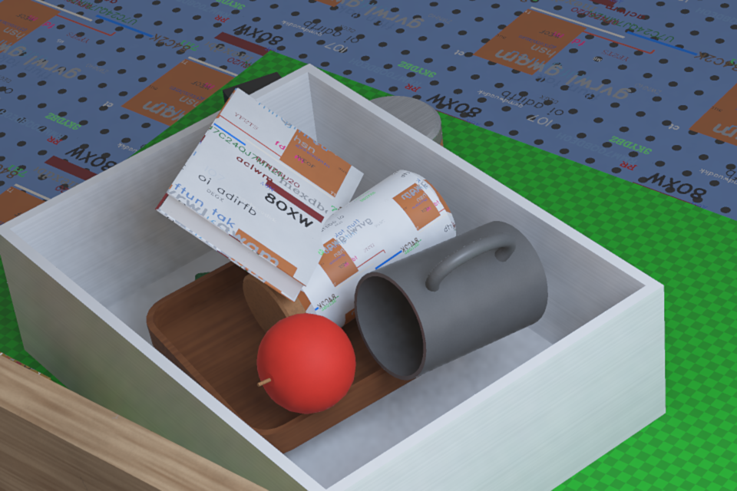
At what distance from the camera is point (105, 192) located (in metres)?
1.684

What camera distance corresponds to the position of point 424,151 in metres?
1.676

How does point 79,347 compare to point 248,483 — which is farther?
point 79,347

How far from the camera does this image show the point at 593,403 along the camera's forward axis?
152.7 cm

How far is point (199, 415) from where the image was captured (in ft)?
4.862

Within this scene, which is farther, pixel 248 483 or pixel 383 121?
pixel 383 121

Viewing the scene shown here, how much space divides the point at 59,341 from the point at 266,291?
174 millimetres

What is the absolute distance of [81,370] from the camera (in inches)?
64.18

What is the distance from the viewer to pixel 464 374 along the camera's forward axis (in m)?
1.640

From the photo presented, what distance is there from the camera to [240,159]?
1613 mm

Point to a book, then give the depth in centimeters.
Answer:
(260, 193), 159.6 centimeters

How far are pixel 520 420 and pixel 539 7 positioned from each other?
79.54 inches

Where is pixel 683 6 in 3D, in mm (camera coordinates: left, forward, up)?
(-486, 3396, 369)

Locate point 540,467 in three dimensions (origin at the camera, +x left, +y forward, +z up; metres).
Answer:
(-0.119, 1.520, -0.154)

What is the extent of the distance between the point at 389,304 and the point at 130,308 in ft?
0.875

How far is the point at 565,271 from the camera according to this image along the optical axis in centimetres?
159.4

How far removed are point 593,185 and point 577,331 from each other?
34.4cm
